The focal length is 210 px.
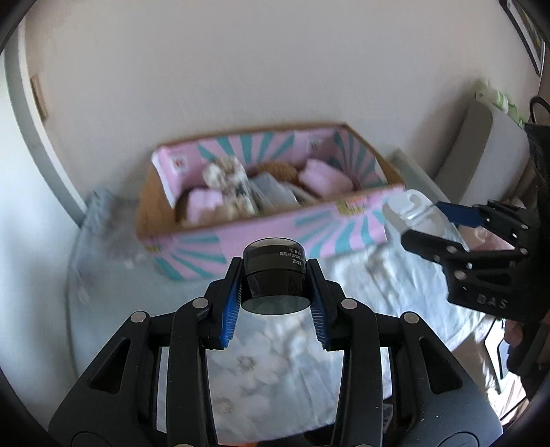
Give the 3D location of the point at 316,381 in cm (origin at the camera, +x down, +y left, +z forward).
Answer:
(18.8, -5.0, 19.1)

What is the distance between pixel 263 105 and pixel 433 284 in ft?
1.296

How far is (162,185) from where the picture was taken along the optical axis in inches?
11.24

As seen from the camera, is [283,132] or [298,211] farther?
[283,132]

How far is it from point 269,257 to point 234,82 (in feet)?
0.932

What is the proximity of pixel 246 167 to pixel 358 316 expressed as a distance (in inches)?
12.69

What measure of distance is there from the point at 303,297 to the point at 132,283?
0.284m

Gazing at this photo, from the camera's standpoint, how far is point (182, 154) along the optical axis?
0.308 metres

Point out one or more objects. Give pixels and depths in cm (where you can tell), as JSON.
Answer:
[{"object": "white holder", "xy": [413, 210]}, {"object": "black round jar", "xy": [274, 274], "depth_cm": 9.8}]

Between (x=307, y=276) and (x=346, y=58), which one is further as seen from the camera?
(x=346, y=58)

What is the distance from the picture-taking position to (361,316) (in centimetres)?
6.7

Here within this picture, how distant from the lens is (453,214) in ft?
0.437

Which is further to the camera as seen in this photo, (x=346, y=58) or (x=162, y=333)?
(x=346, y=58)

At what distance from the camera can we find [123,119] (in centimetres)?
24.5

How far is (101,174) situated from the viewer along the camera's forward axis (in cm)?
29.2

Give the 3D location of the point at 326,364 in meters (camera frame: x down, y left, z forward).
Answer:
(0.171, -0.062, 0.202)

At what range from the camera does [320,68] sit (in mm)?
261

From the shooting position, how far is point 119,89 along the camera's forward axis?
21.4 cm
